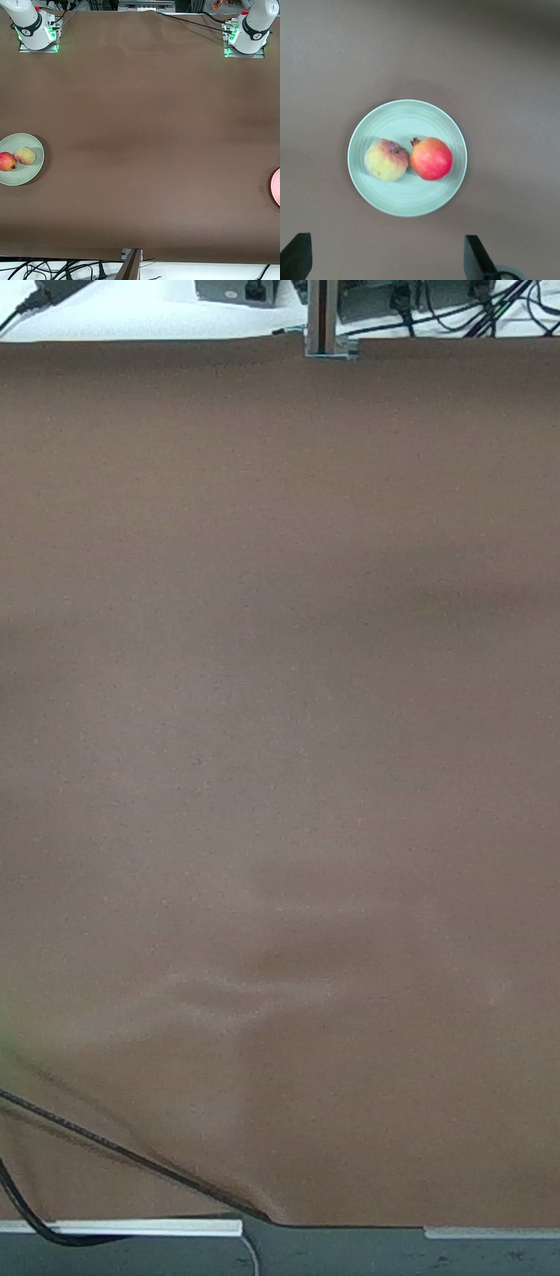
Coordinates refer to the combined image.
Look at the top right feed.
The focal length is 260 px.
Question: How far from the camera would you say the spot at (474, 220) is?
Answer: Approximately 21.1 inches.

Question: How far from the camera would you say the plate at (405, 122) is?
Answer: Approximately 19.8 inches.

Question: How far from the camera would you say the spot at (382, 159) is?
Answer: Approximately 17.4 inches.

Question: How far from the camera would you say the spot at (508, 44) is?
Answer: Approximately 19.5 inches.

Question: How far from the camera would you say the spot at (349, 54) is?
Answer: Approximately 19.1 inches.

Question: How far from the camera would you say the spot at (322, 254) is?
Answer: Approximately 21.0 inches.

